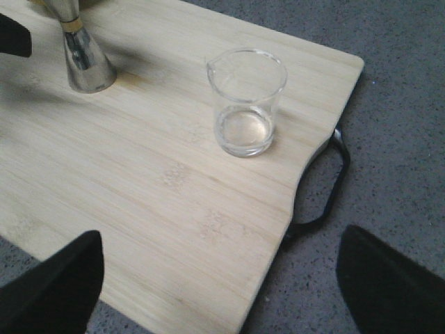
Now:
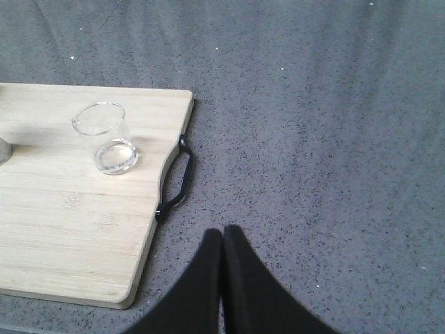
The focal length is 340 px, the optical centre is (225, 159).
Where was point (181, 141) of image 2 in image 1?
[336, 133]
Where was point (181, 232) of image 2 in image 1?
[309, 275]
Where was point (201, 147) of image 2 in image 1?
[359, 148]
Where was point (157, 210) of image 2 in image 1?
[286, 233]
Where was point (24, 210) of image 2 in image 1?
[113, 167]
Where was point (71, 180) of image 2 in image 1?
[178, 143]
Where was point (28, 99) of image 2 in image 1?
[149, 12]
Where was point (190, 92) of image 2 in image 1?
[362, 62]
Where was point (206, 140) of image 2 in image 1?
[368, 141]
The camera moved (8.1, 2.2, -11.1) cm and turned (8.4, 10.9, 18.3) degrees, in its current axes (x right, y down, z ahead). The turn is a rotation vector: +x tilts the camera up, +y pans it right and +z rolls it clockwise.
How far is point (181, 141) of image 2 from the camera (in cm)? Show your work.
Same point in image 1: (336, 133)
Lens distortion: small
Without the rotation = (336, 133) rotated by (-8.4, -10.9, -18.3) degrees = (263, 160)
Parallax in x = 263 − 181 = 82 px
Pixels from centre = 263 − 225 = 38 px
Depth = (focal length × move right − pixels from centre × move ahead) ÷ parallax = (340 × 8.1 − 38 × (-11.1)) ÷ 82 = (2754 − (-421.8)) ÷ 82 = 3175.8 ÷ 82 = 38.7 cm
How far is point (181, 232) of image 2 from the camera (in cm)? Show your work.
Same point in image 1: (309, 275)
Lens distortion: small
Without the rotation = (309, 275) rotated by (-8.4, -10.9, -18.3) degrees = (287, 304)
Parallax in x = 287 − 181 = 106 px
Pixels from centre = 287 − 225 = 62 px
Depth = (focal length × move right − pixels from centre × move ahead) ÷ parallax = (340 × 8.1 − 62 × (-11.1)) ÷ 106 = (2754 − (-688.2)) ÷ 106 = 3442.2 ÷ 106 = 32.5 cm
